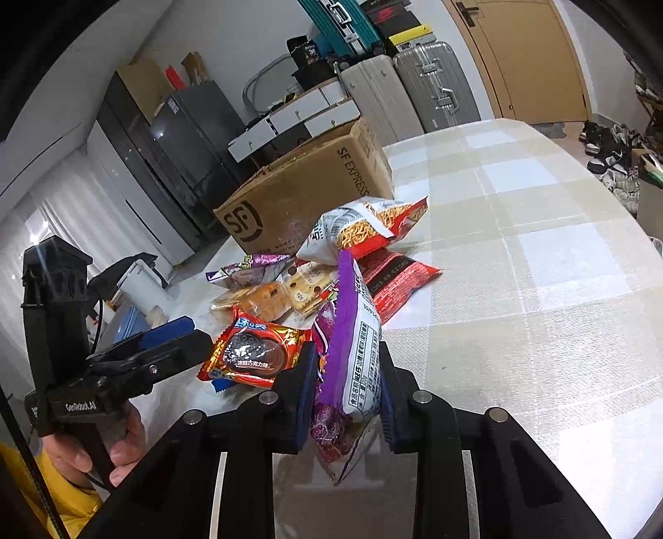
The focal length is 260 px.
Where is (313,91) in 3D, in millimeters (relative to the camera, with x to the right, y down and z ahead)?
(-187, -1206, 1224)

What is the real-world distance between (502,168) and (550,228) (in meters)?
0.132

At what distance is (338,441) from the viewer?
93 mm

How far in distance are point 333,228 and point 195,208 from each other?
2.640 m

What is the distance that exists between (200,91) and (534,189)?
98.25 inches

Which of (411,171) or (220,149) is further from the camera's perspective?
(220,149)

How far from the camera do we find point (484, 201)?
0.217m

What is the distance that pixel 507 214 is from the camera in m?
0.189

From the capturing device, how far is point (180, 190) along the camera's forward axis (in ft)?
6.808

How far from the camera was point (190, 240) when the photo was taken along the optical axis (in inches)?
103.83

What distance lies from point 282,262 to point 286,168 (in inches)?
4.23

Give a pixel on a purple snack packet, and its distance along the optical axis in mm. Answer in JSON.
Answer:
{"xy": [352, 344], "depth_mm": 91}

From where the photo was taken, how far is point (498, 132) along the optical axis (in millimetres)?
316

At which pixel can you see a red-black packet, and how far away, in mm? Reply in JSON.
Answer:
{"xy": [398, 278], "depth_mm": 173}

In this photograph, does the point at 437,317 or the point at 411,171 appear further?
the point at 411,171

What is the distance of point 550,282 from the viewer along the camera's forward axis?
13.0 centimetres

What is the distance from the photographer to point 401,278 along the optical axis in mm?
173

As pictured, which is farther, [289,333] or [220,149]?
[220,149]

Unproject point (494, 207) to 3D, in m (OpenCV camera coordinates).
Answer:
(0.145, -0.076, 0.204)
